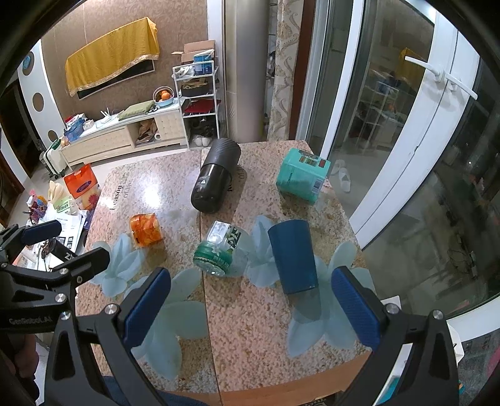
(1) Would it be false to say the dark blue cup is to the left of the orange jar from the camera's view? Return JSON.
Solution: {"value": "yes"}
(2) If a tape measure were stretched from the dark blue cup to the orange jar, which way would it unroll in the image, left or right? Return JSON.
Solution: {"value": "left"}
